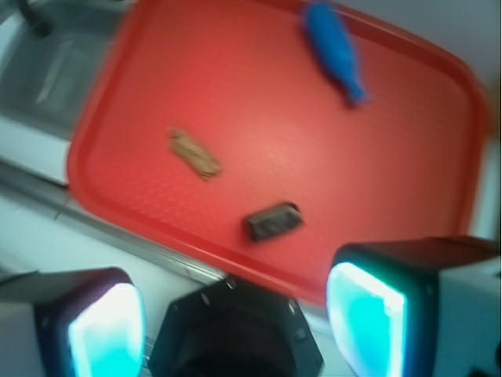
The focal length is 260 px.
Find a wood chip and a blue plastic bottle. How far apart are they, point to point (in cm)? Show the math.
Wood chip: at (194, 153), depth ≈ 25.6 cm
Blue plastic bottle: at (333, 51), depth ≈ 25.1 cm
Offset across the image ≈ 17.2 cm
Depth offset = 25.6 − 25.1 = 0.5 cm
Straight-line distance = √(offset across the image² + depth offset²) = √(17.2² + 0.5²) = 17.2 cm
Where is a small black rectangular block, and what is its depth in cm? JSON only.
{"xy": [273, 221], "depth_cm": 22.4}
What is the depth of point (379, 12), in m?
0.264
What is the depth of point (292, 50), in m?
0.267
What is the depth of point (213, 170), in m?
0.254
